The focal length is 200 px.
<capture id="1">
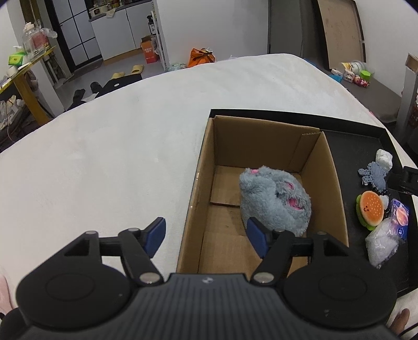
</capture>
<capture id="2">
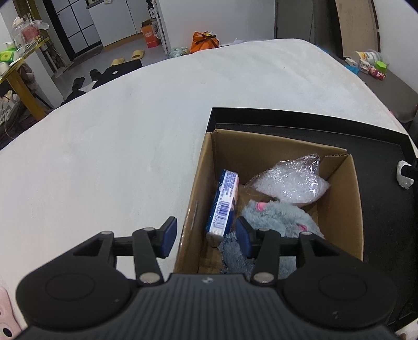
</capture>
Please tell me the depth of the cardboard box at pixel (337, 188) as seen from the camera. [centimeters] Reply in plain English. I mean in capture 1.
The cardboard box at pixel (337, 188) appears at a camera distance of 15.7 cm.
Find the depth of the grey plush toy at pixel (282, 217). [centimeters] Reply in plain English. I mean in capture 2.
The depth at the grey plush toy at pixel (282, 217) is 14.7 cm.
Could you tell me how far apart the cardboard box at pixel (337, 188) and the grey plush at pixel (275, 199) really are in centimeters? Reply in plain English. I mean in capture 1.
The distance from the cardboard box at pixel (337, 188) to the grey plush at pixel (275, 199) is 6.5 cm.
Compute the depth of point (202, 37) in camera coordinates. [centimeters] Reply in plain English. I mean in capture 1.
Point (202, 37) sits 112.6 cm from the camera.
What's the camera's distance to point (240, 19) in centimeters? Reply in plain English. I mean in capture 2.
Point (240, 19) is at a depth of 102.3 cm.
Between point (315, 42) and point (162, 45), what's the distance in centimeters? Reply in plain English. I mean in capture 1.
The real-world distance between point (315, 42) and point (162, 45) is approximately 110.7 cm.
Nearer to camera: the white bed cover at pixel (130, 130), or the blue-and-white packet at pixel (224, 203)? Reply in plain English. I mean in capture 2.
Of the white bed cover at pixel (130, 130) and the blue-and-white packet at pixel (224, 203), the lower depth value goes to the blue-and-white packet.
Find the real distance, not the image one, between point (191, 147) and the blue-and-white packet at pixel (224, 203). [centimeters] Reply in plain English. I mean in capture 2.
The real-world distance between point (191, 147) and the blue-and-white packet at pixel (224, 203) is approximately 14.1 cm.
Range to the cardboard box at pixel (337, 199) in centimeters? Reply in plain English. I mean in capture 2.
By my estimate, the cardboard box at pixel (337, 199) is 15.8 cm from the camera.
